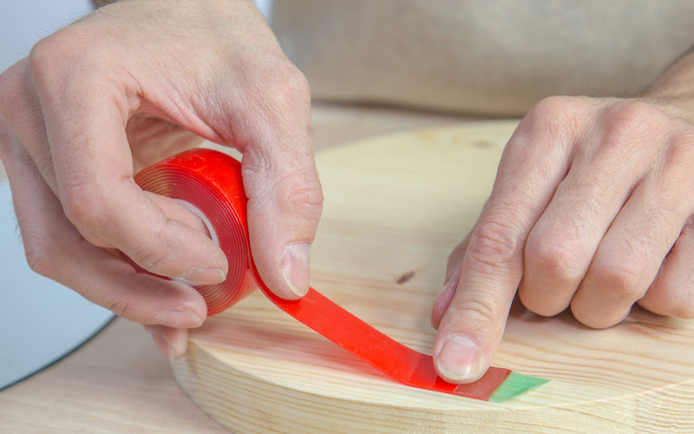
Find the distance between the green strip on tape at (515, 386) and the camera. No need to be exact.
11 inches

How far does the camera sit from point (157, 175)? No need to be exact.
12 inches

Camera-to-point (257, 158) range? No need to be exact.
12 inches

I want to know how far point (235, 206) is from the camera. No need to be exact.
12 inches

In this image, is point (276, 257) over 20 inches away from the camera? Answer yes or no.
no

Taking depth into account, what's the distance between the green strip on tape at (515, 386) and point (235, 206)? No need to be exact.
4 inches

